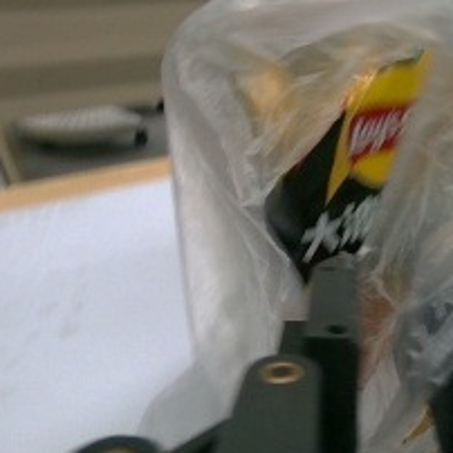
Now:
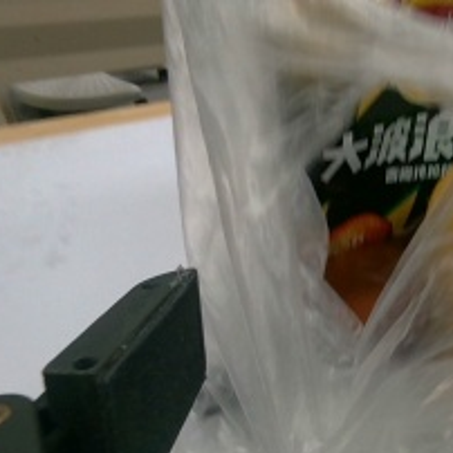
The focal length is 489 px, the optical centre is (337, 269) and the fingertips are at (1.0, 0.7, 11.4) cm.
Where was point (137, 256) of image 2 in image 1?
[143, 324]
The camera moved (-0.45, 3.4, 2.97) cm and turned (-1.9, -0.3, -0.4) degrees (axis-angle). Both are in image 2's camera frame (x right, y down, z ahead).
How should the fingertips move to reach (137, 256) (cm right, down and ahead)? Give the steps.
Same point in image 1: (143, 324)
Lens distortion: small
Without the rotation = (143, 324) rotated by (1.9, 0.3, 0.4) degrees = (146, 306)
Parallax in y = 306 - 256 = 50 px
Pixels from centre = 306 - 269 = 37 px
Depth = (focal length * move down - pixels from centre * move ahead) / parallax = (489 * 3.4 - 37 * 2.97) / 50 = (1662.6 - 109.89) / 50 = 1552.71 / 50 = 31.1 cm
Right of the camera = (x - centre x) * depth / focal length = (137 - 337) * 31.1 / 489 = -12.7 cm
Down from the camera = (y - centre y) * depth / focal length = (256 - 269) * 31.1 / 489 = -0.8 cm
From the fingertips = (right, down, depth) - fingertips = (-12.7, -0.8, 31.1) - (1.0, 0.7, 11.4) = (-13.7, -1.5, 19.7) cm
Between the fingers? no
